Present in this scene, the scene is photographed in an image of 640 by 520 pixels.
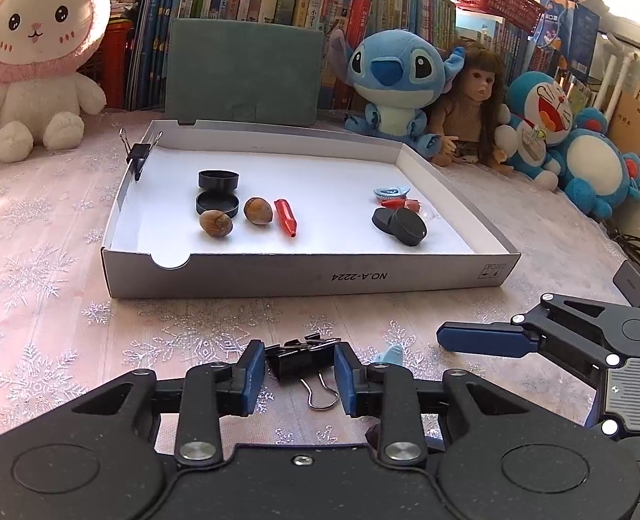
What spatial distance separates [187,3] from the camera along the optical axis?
373 millimetres

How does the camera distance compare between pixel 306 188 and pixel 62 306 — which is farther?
pixel 306 188

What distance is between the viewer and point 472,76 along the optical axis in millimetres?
480

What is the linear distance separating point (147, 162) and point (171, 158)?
0.094ft

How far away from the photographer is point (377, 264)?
0.209m

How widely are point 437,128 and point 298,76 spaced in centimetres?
23.5

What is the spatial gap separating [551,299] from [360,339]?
119 millimetres

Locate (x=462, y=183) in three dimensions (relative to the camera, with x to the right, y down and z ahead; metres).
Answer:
(0.205, -0.109, 0.465)

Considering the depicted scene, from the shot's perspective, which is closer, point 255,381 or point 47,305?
point 255,381

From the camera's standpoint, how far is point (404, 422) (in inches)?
2.78

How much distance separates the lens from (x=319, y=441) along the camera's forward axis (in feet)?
0.464

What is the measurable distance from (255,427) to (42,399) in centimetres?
10.2

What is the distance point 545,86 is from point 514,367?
0.621 m

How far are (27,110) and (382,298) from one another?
1.348ft

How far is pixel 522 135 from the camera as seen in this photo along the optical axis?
0.571m

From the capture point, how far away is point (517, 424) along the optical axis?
2.47 inches

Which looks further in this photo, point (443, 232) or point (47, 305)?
point (443, 232)

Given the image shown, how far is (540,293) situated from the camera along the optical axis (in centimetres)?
29.0

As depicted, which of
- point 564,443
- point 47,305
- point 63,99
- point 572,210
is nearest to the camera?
point 564,443

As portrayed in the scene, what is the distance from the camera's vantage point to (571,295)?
1.003 ft

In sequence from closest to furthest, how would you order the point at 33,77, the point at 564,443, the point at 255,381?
the point at 564,443 < the point at 255,381 < the point at 33,77

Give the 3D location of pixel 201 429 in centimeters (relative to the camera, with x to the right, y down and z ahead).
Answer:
(-2.5, 3.6, 6.5)

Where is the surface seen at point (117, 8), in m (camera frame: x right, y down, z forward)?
(-0.253, -0.326, 0.304)
